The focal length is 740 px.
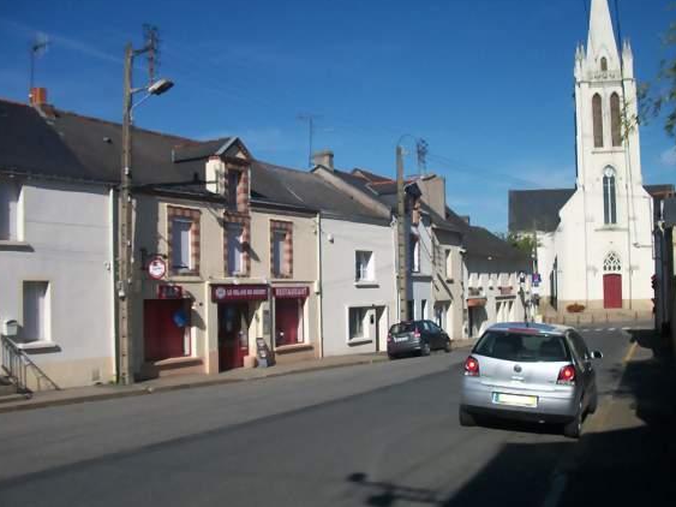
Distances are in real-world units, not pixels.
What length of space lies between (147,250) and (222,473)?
553 inches

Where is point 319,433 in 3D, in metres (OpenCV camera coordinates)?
(-0.27, 2.66, 10.89)

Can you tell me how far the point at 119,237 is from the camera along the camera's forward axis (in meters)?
19.8

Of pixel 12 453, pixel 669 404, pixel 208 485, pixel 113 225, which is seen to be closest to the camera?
pixel 208 485

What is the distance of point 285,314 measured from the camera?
27.7 meters

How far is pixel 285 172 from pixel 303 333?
7915 mm

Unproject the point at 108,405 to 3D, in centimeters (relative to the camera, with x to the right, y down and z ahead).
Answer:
(-495, 328, 1588)

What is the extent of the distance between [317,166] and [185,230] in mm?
15086

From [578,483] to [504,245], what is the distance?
46349mm

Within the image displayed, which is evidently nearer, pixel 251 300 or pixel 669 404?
pixel 669 404

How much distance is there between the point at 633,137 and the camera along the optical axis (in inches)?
2615

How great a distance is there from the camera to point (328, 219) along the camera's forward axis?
29.9m

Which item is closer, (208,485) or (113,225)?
(208,485)

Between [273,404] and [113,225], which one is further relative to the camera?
[113,225]

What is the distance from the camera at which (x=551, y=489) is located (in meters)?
7.51

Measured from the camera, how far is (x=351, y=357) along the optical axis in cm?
2936

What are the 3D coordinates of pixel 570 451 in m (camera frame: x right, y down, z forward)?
(2.98, 2.52, 9.38)

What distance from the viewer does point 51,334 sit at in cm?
1864

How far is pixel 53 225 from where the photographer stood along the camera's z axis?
18.8m

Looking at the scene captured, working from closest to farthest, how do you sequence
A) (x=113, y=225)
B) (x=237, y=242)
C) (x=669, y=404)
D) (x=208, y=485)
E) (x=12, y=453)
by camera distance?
(x=208, y=485) < (x=12, y=453) < (x=669, y=404) < (x=113, y=225) < (x=237, y=242)

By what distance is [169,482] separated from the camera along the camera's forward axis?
7819 millimetres

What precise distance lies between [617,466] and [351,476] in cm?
311

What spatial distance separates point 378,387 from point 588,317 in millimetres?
48679
